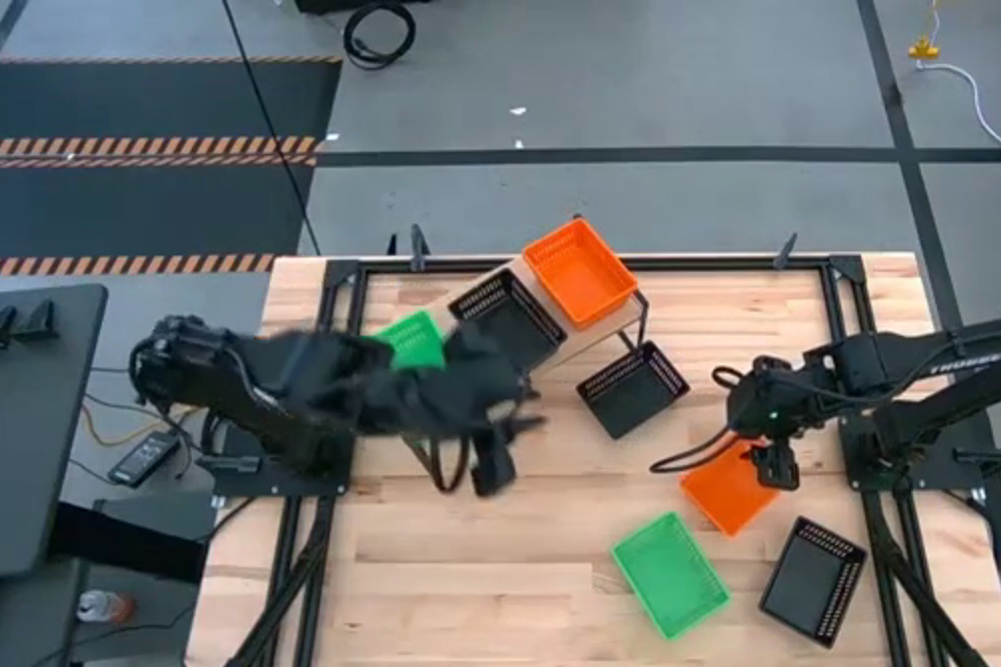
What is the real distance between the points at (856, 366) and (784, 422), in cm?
13.9
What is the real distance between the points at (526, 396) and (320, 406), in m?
0.230
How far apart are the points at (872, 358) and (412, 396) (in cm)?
48.4
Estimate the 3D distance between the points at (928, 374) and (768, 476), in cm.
22.2
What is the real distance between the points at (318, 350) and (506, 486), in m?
0.211
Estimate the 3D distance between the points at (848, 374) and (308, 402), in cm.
54.6
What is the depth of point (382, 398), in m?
0.523
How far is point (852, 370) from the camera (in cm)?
69.5
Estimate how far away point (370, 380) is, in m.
0.534
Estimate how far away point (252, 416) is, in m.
0.803
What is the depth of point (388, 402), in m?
0.514
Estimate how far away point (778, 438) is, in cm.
83.3
